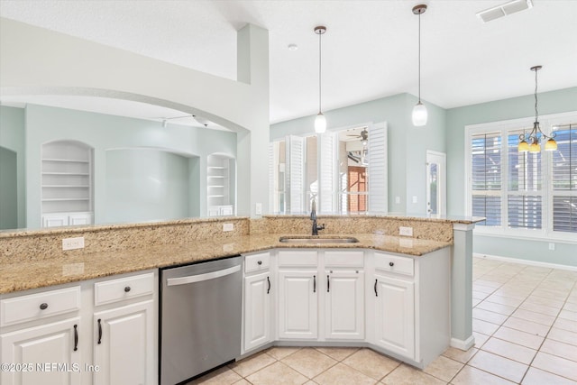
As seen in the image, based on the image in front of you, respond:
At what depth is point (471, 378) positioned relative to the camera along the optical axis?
7.33 ft

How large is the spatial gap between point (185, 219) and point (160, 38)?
6.62 feet

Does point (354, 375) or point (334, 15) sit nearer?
point (354, 375)

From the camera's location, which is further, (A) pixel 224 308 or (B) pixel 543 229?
(B) pixel 543 229

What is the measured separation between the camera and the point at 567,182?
16.6ft

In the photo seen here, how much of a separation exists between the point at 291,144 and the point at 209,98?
4.01 m

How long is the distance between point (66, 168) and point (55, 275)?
18.4 ft

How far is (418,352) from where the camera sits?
2.31 m

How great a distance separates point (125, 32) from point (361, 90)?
11.5 ft

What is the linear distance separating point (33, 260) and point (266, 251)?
157 cm

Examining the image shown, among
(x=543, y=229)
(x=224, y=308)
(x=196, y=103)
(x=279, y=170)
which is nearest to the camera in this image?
(x=224, y=308)

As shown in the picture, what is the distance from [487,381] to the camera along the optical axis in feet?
7.19

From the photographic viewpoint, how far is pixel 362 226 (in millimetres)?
3227

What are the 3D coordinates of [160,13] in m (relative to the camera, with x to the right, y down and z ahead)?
(-1.17, -1.64, 2.83)

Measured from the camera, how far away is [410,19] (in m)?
2.98

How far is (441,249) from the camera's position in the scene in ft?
8.47

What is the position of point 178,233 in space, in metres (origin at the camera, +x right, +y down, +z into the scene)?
(-0.94, 0.36, 2.67)

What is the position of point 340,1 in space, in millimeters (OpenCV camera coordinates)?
(451, -1664, 2695)

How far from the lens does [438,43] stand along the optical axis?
11.4 feet

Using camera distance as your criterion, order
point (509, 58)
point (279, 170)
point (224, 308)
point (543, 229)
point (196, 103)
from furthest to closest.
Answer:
point (279, 170) → point (543, 229) → point (509, 58) → point (196, 103) → point (224, 308)

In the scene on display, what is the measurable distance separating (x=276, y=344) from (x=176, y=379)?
0.89 meters

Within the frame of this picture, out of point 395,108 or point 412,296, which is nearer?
point 412,296

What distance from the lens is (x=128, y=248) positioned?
239 cm
